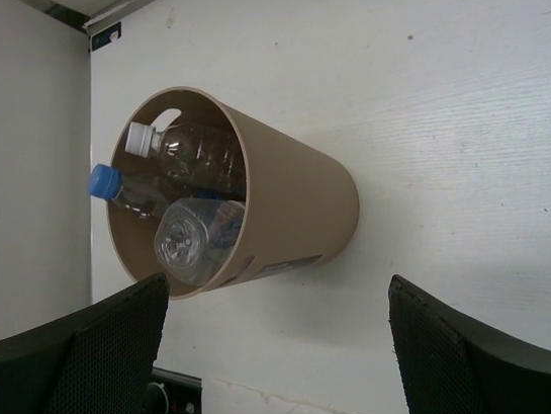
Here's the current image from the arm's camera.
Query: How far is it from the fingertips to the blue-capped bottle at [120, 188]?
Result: The separation between the fingertips and the blue-capped bottle at [120, 188] measures 29.6 cm.
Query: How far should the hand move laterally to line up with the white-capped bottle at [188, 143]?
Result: In the left-right direction, the white-capped bottle at [188, 143] is displaced from the claw by 9.9 cm left.
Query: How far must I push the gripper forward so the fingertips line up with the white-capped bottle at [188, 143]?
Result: The gripper's remaining advance to be level with the white-capped bottle at [188, 143] is 23.5 cm.
